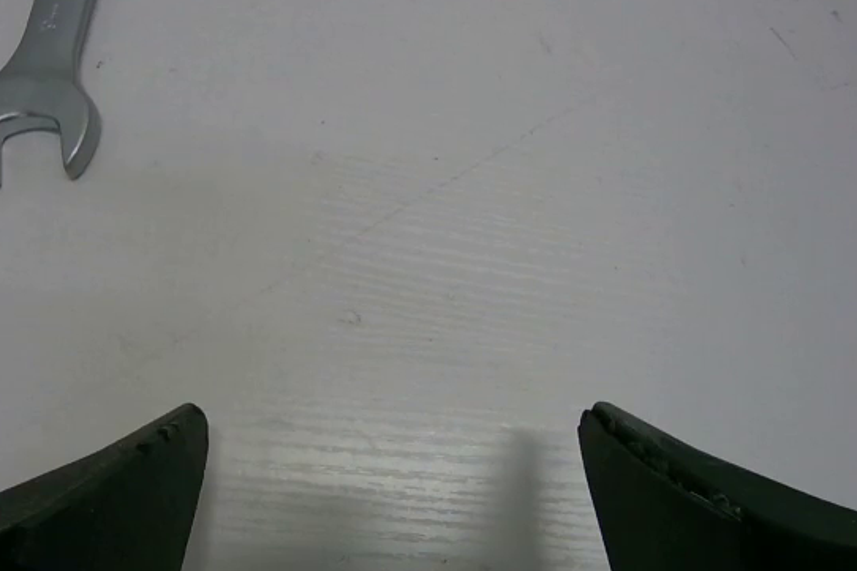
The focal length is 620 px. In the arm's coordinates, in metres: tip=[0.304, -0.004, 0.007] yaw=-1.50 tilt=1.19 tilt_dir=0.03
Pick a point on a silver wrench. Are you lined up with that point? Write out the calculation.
Silver wrench: at (37, 95)
Where the gripper would land if it went straight down: (385, 436)
Gap right in the picture ≈ -0.107 m
Gap up in the picture ≈ 0.101 m
Picture right, in the arm's axes = (cos(yaw), sin(yaw)) = (cos(-1.50), sin(-1.50)) = (0.071, -0.997)
Picture up, in the arm's axes = (-sin(yaw), cos(yaw)) = (0.997, 0.071)
Move = gap right × picture right + gap up × picture up = -0.107 × (0.071, -0.997) + 0.101 × (0.997, 0.071) = (0.093, 0.114) m
Target = tip + move = (0.304, -0.004) + (0.093, 0.114) = (0.397, 0.110) m
Length of the move = √(0.093² + 0.114²) = 0.147 m
Lined up (within 0.02 m)? 0.147 ≥ 0.02, so no
